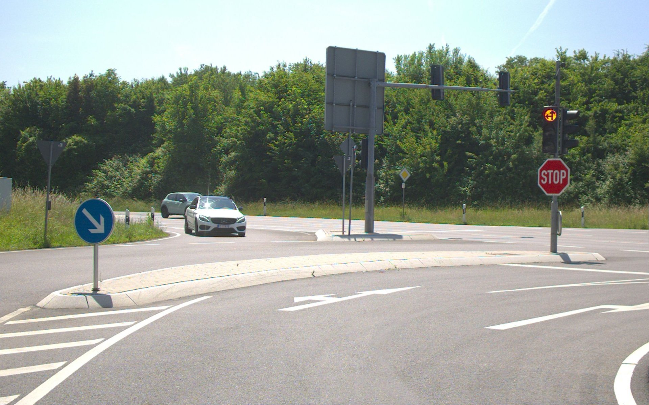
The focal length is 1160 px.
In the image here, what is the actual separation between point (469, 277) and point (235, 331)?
9.50 meters

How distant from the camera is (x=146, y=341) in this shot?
36.8 ft

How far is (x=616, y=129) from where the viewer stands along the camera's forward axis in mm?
74832

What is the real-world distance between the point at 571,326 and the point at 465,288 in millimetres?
5402

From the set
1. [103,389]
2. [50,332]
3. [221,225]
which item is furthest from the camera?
[221,225]

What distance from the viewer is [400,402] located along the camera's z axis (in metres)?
8.15

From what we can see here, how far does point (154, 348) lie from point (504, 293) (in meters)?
7.91

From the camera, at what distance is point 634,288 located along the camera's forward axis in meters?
19.0

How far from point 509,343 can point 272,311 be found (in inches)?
153

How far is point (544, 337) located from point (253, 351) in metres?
3.17

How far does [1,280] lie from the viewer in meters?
18.6

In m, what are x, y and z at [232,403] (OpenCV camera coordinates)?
(-0.62, 1.42, 8.04)

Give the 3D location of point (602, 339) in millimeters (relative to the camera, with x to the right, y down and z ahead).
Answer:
(2895, 1448, 11945)

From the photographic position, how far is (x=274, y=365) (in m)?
9.94

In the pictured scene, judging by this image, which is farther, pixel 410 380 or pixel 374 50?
pixel 374 50

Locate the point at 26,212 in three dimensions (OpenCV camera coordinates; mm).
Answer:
(-8961, 418, 35025)

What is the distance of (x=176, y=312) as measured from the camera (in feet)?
46.2

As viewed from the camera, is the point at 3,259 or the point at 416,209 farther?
the point at 416,209

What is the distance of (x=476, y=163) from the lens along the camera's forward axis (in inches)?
2981

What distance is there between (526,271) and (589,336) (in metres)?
11.1

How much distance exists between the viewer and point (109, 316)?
13609 mm

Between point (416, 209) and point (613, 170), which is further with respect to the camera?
point (613, 170)

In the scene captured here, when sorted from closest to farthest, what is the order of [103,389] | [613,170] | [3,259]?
[103,389], [3,259], [613,170]
